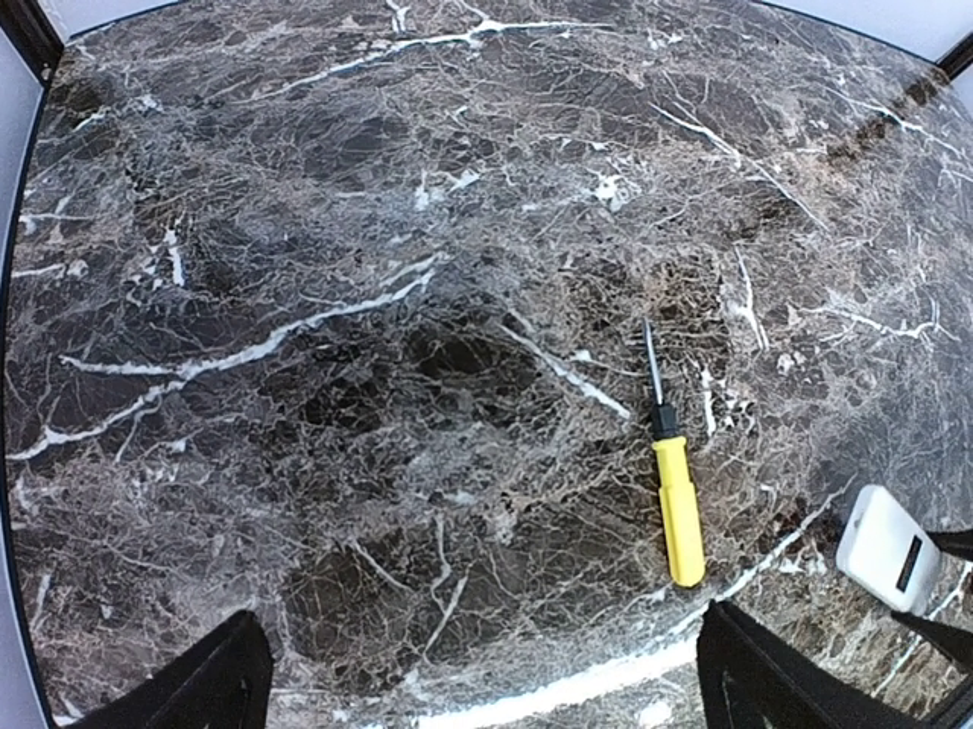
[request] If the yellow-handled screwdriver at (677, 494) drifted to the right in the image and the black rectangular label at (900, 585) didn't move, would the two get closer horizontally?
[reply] yes
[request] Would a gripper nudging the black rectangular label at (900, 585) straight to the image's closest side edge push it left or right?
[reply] right
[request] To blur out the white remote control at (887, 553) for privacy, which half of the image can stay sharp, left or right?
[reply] left
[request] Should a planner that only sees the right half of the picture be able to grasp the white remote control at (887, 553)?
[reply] yes
